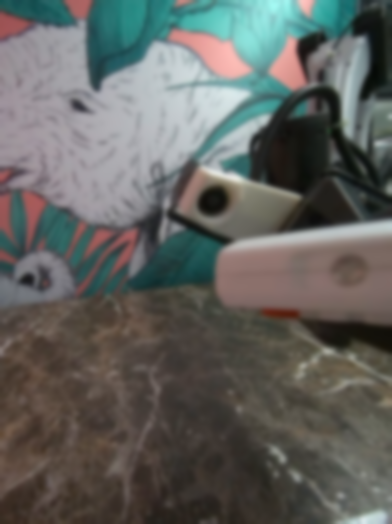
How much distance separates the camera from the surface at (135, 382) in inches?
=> About 13.2 in from the camera.
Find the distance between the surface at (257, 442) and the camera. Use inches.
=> The depth is 9.5 in.
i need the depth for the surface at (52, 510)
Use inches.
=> 7.3 in from the camera.
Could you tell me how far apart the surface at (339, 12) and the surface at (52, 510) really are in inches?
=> I get 43.8 in.
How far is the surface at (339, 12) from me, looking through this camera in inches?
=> I'd estimate 32.0 in.
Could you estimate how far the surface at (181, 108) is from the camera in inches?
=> The depth is 30.1 in.
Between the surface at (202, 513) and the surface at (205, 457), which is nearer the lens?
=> Pretty sure it's the surface at (202, 513).
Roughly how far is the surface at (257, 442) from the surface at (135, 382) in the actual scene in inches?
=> About 6.0 in.
